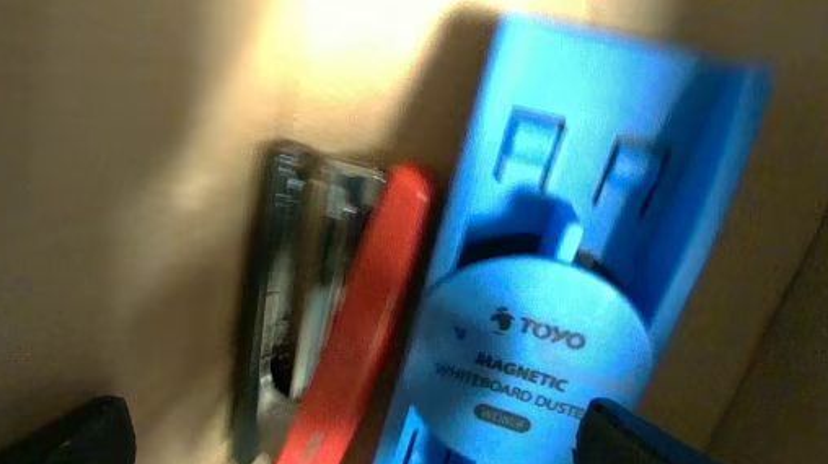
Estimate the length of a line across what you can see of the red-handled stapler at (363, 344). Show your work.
Real size ≈ 1.4 cm
Opposite edges: (332, 333), (385, 353)
Size in pixels = √((385 - 332)² + (353 - 333)²) = 57 px
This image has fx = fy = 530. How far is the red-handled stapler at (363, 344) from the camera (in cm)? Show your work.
Depth = focal length · real size / size in pixels = 530 · 1.4 / 57 = 13.0 cm
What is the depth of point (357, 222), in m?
0.134
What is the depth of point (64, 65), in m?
0.069
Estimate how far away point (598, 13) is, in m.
0.118
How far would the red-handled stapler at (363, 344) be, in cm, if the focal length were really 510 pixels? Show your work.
Depth = focal length · real size / size in pixels = 510 · 1.4 / 57 = 12.5 cm
